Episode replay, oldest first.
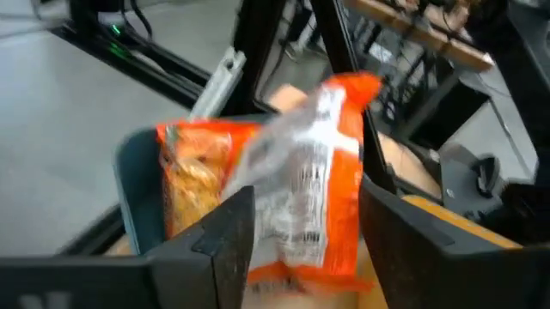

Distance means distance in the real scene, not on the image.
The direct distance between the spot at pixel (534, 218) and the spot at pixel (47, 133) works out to 1.642 m.
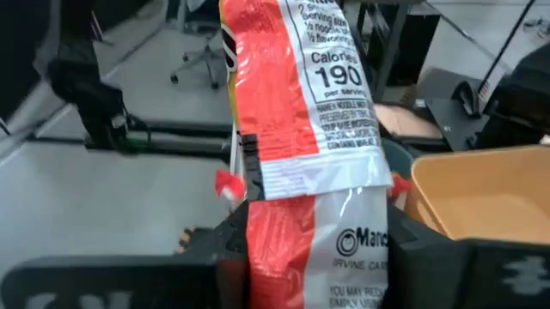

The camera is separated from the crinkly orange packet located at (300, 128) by 0.067 m.
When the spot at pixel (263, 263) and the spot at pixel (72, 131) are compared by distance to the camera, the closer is the spot at pixel (263, 263).
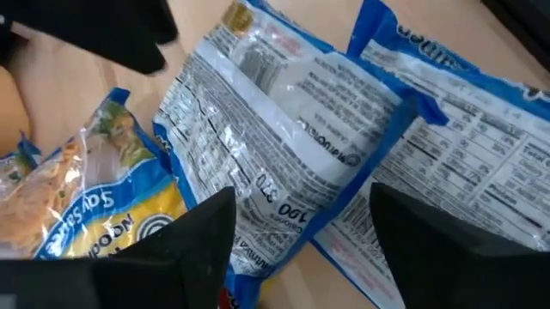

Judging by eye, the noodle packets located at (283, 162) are 0.105 m from the camera.
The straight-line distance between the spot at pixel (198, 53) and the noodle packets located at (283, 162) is 0.095 m.
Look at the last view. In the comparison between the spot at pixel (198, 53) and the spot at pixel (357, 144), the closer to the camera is the spot at pixel (357, 144).
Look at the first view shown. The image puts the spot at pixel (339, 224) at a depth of 0.102 m.
